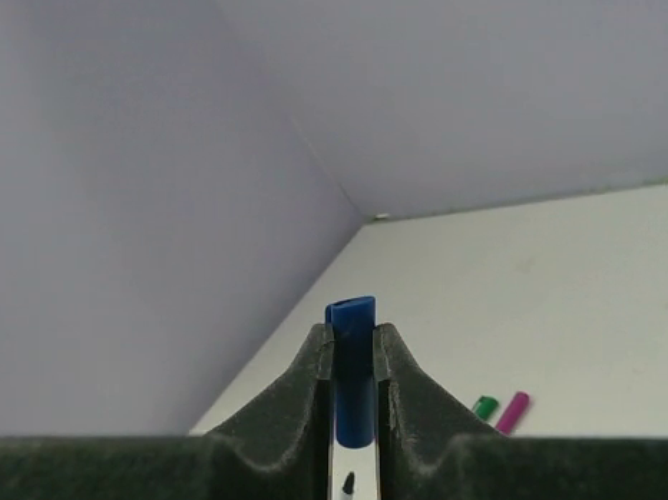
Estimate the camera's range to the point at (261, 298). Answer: 86.9cm
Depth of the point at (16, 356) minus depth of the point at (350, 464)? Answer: 15.3cm
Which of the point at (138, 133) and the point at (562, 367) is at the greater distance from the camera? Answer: the point at (138, 133)
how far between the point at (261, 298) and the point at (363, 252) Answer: 17.2cm
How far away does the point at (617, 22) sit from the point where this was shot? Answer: 52.4cm
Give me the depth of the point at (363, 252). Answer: 87.7cm
